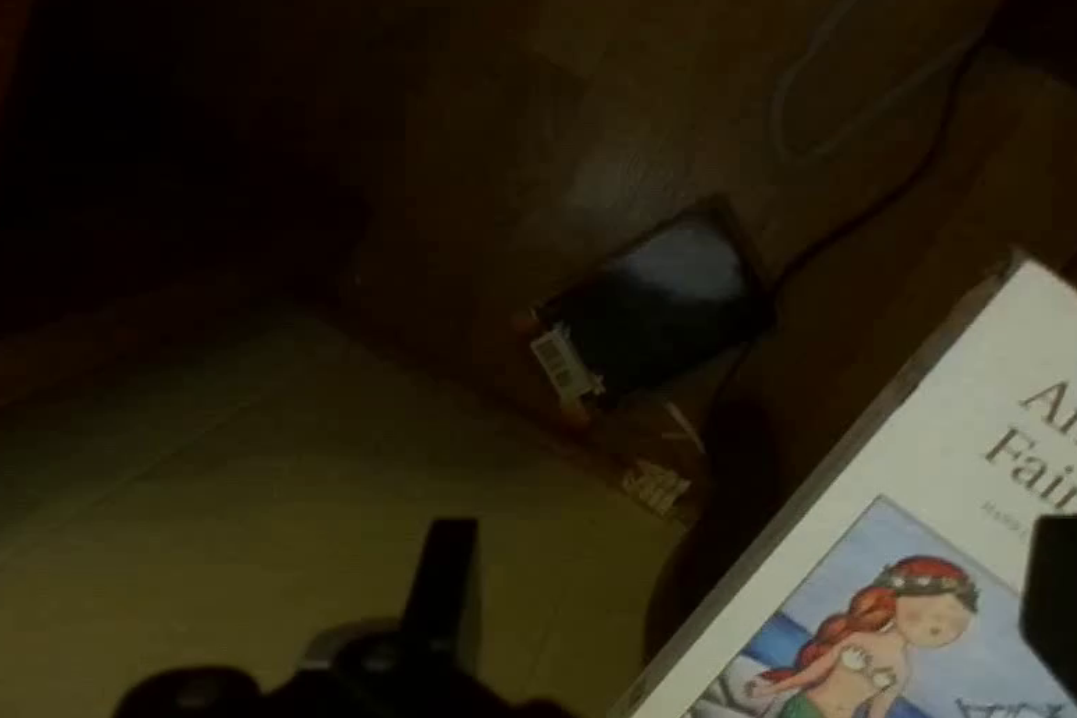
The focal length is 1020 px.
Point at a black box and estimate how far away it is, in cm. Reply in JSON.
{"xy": [662, 315], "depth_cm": 82.1}
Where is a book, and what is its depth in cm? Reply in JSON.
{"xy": [924, 531], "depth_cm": 28.4}
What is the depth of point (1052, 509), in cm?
27.4
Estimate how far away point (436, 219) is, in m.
0.846
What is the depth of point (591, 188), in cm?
81.3
